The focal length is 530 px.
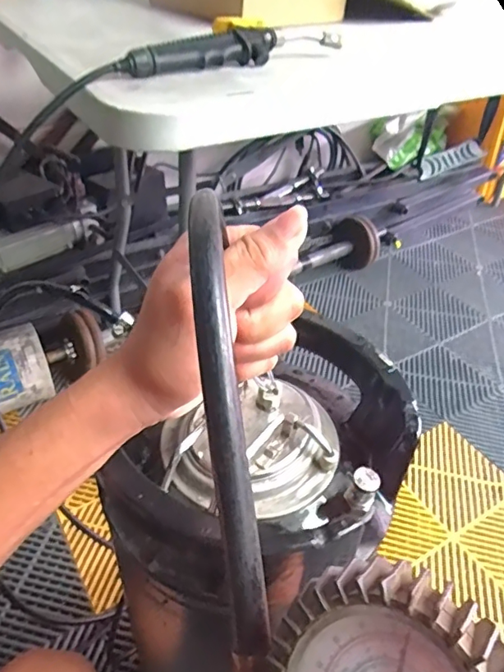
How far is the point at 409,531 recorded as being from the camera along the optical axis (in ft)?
3.17

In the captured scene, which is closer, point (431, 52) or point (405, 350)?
point (431, 52)

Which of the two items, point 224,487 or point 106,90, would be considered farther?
point 106,90

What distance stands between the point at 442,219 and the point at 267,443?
173.0cm

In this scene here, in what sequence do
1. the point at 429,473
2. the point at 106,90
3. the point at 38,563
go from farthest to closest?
the point at 429,473 → the point at 38,563 → the point at 106,90

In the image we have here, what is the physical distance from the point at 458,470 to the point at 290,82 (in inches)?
31.83

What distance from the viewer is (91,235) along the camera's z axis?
127.5cm

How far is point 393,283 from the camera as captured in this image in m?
1.61

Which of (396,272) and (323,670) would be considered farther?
(396,272)

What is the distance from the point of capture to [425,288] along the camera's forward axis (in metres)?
1.59

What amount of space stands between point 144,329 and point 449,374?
118.4 centimetres

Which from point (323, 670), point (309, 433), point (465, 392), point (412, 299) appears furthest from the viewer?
point (412, 299)

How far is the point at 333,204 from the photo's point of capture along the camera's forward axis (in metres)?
1.64

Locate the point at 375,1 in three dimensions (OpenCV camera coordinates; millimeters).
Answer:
(200, -542, 854)

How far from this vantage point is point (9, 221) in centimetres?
112.0

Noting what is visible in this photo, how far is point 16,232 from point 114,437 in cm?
103.8

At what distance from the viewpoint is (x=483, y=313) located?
150.9 cm

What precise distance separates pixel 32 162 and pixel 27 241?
0.731 ft

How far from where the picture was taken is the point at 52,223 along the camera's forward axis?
1.21m

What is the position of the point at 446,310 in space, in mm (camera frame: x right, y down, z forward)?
(557, -74, 1512)

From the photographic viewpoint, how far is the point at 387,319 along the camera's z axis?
58.13 inches

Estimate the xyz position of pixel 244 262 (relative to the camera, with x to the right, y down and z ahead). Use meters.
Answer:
(-0.004, -0.034, 0.245)

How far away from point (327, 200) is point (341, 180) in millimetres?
239
